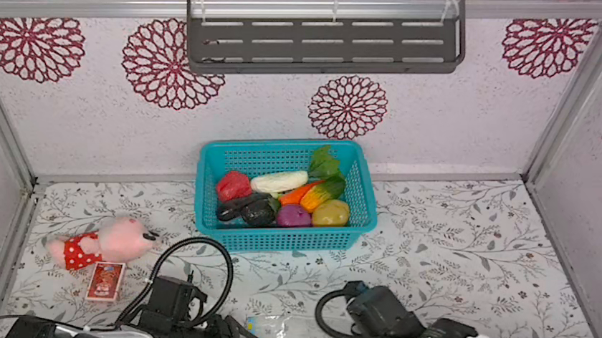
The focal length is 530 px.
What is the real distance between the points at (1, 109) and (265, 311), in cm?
68.6
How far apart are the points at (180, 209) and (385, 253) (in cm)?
45.4
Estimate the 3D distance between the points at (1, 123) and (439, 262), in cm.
95.2
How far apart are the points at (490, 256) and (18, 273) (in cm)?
96.7
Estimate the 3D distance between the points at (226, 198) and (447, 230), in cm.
48.1
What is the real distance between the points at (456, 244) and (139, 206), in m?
0.689
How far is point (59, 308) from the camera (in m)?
1.015
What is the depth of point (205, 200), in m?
1.062
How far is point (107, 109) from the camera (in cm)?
113.5
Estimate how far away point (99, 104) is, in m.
1.126
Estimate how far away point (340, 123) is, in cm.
118.6
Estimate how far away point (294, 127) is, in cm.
118.9
